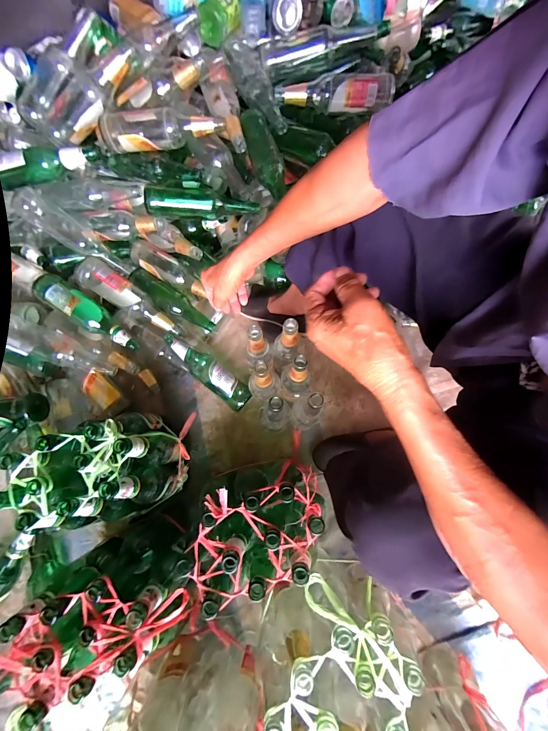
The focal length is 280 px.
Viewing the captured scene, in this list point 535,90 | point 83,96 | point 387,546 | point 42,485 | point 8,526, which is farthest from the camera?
point 8,526

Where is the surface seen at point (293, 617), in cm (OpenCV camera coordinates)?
(3.4, 44.3, 49.6)

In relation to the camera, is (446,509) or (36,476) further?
(36,476)

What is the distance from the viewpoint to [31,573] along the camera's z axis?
63.3 cm

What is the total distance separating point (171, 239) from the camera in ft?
2.53

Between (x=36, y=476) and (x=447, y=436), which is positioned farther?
(x=36, y=476)

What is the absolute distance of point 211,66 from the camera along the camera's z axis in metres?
0.58

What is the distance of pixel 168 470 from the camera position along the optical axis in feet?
1.98

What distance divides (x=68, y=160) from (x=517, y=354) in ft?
3.01

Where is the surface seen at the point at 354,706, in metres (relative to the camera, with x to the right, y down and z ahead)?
(0.130, 0.554, 0.458)

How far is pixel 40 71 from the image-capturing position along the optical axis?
1.988 ft

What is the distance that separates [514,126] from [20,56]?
3.213 feet

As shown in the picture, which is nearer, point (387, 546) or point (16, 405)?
point (387, 546)

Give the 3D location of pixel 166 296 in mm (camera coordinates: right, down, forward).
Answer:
(-268, -172, 704)

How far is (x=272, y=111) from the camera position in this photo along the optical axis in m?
0.66

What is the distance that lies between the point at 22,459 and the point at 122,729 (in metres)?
0.50

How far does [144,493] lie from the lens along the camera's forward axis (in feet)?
1.71

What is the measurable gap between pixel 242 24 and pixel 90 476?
0.99m

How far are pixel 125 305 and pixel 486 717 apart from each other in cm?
105.6

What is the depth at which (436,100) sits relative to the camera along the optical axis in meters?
0.22

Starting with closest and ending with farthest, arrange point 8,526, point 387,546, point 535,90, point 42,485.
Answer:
point 535,90
point 387,546
point 42,485
point 8,526

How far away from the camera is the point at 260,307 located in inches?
29.73

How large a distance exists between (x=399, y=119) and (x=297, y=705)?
690 millimetres
